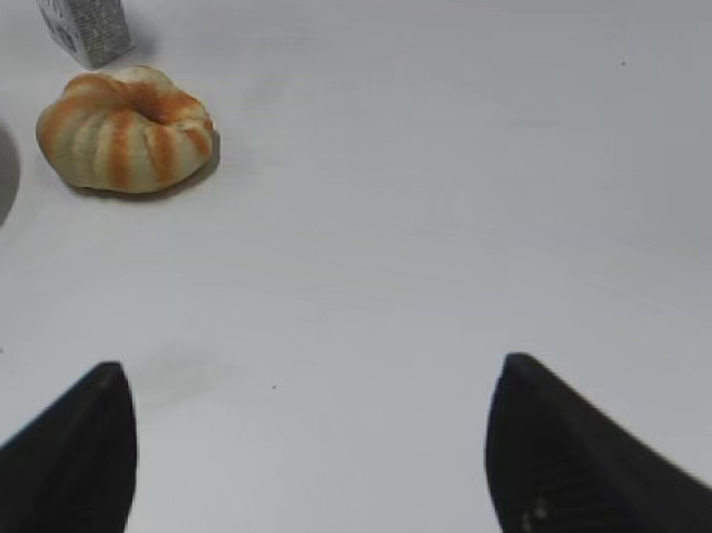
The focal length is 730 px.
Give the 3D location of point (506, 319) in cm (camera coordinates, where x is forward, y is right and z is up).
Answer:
(35.8, 7.3, -2.6)

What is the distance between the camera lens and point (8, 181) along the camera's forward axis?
0.43 metres

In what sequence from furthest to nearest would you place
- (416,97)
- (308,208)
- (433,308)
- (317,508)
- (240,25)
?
1. (240,25)
2. (416,97)
3. (308,208)
4. (433,308)
5. (317,508)

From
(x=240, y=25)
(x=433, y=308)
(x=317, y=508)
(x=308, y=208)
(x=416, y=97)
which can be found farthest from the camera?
(x=240, y=25)

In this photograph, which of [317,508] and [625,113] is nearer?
[317,508]

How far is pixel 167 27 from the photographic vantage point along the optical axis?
0.51 meters

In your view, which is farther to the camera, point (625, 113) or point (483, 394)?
point (625, 113)

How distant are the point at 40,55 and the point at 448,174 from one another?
29.7cm

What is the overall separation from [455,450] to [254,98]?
10.17 inches

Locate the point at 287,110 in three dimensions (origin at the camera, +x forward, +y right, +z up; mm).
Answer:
(456, -43, 98)

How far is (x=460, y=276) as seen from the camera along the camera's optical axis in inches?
14.76

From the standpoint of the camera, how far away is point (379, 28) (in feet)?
1.63

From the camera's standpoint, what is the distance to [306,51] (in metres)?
0.49

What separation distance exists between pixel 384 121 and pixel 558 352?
180 mm

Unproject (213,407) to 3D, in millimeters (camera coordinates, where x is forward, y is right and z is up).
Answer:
(339, -67, -66)

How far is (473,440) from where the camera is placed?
0.33 meters

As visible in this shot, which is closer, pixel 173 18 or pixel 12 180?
pixel 12 180

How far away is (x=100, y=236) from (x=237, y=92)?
0.13 meters

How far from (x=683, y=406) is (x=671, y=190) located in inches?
5.02

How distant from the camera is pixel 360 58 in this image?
0.48 m

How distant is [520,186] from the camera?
0.41m

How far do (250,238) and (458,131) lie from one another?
14.1 centimetres

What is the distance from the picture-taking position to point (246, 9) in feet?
1.69
